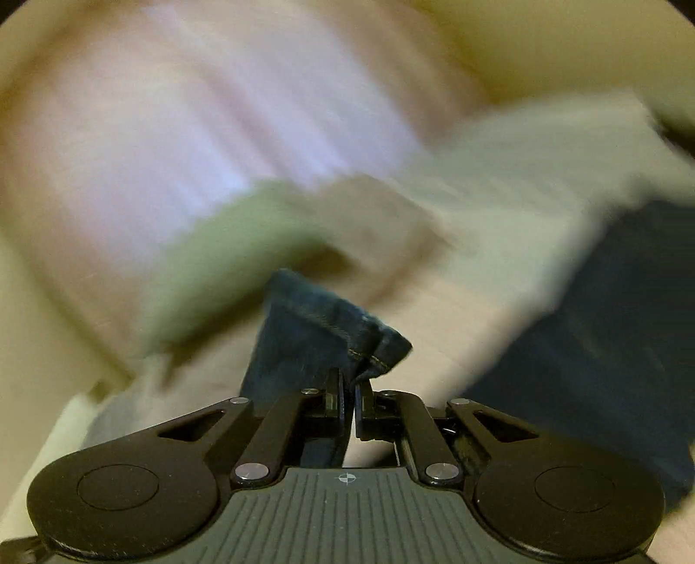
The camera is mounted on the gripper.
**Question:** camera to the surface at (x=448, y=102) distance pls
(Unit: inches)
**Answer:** 54.8 inches

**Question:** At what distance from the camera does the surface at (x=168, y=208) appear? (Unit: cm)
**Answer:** 124.1 centimetres

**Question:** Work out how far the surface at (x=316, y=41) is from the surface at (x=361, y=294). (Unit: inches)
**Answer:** 52.2 inches

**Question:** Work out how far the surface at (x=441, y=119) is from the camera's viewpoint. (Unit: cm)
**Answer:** 141.8 centimetres

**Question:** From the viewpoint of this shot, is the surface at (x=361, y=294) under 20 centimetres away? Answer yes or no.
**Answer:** no

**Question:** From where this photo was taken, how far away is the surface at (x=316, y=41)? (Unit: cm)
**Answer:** 112.8 centimetres

